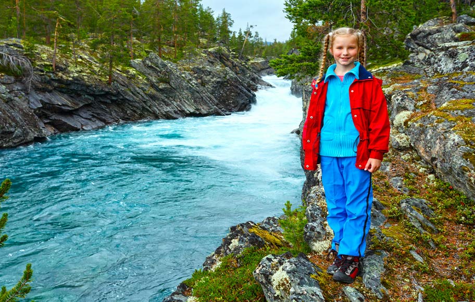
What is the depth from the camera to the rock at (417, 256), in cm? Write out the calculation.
Edges: (410, 250), (423, 262)
Actual span across the line of sight: about 26.8 cm
Apparent span = sqrt((423 - 410)^2 + (262 - 250)^2) = 18 px
Focal length: about 300 px
Depth = focal length * actual span / apparent span = 300 * 26.8 / 18 = 446.7 cm
